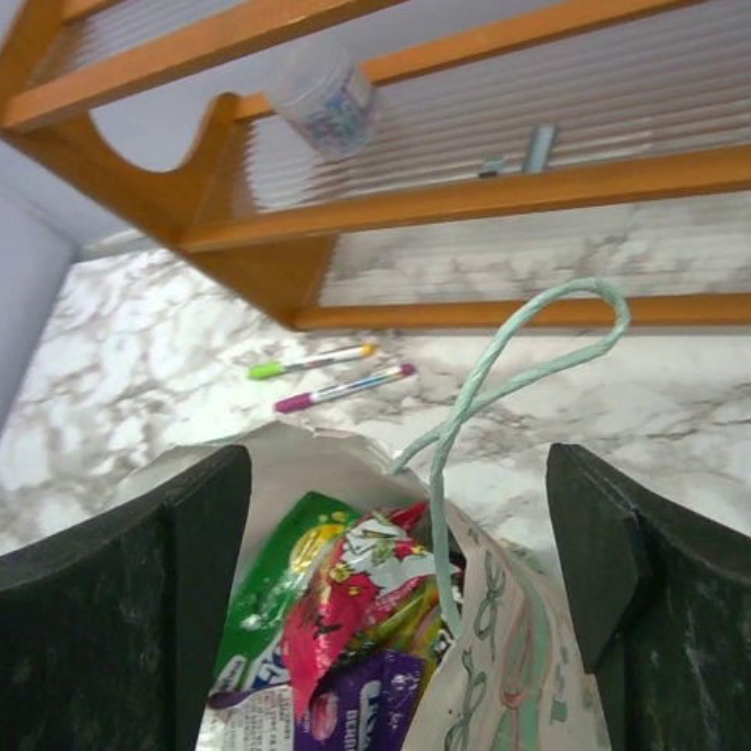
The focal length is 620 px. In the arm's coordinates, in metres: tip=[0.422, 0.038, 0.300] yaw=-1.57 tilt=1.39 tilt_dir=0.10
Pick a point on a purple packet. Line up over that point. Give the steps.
Purple packet: at (363, 704)
Going straight down, the gripper lands at: (631, 600)
Offset right in the image ≈ -0.091 m
Offset up in the image ≈ -0.054 m
Image right, in the arm's axes = (cos(yaw), sin(yaw)) = (cos(-1.57), sin(-1.57)) = (0.001, -1.000)
Image up, in the arm's axes = (-sin(yaw), cos(yaw)) = (1.000, 0.001)
Move = offset right × image right + offset up × image up = -0.091 × (0.001, -1.000) + (-0.054) × (1.000, 0.001) = (-0.054, 0.091) m
Target = tip + move = (0.422, 0.038) + (-0.054, 0.091) = (0.368, 0.129) m
Distance to move = √((-0.054)² + 0.091²) = 0.106 m
Lined up already (within 0.02 m)? 0.106 ≥ 0.02, so no
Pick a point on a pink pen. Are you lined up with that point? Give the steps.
Pink pen: at (296, 402)
Going straight down, the gripper lands at: (631, 600)
Offset right in the image ≈ -0.263 m
Offset up in the image ≈ 0.189 m
Image right, in the arm's axes = (cos(yaw), sin(yaw)) = (cos(-1.57), sin(-1.57)) = (0.001, -1.000)
Image up, in the arm's axes = (-sin(yaw), cos(yaw)) = (1.000, 0.001)
Move = offset right × image right + offset up × image up = -0.263 × (0.001, -1.000) + 0.189 × (1.000, 0.001) = (0.189, 0.263) m
Target = tip + move = (0.422, 0.038) + (0.189, 0.263) = (0.611, 0.301) m
Distance to move = √(0.189² + 0.263²) = 0.324 m
Lined up (within 0.02 m)? 0.324 ≥ 0.02, so no
